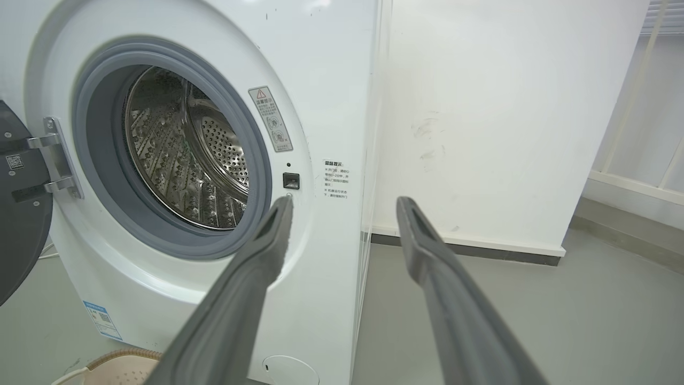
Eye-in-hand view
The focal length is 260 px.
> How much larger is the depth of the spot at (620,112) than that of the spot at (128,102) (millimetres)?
Around 621 millimeters, I think.
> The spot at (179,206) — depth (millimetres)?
The spot at (179,206) sits about 645 millimeters away.
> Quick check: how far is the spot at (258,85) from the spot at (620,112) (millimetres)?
Roughly 1531 millimeters in a straight line.
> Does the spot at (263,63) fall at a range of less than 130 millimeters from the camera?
No
